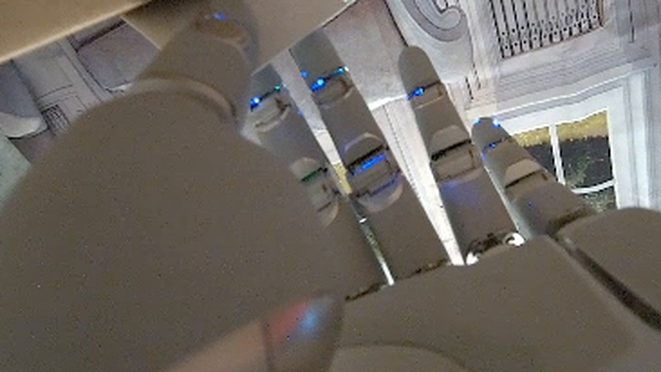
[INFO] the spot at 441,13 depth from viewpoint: 22.0 inches.
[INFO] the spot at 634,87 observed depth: 21.3 inches.
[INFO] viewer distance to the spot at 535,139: 24.5 inches.
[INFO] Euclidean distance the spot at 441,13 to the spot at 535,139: 9.7 inches.
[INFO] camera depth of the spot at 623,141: 23.0 inches.
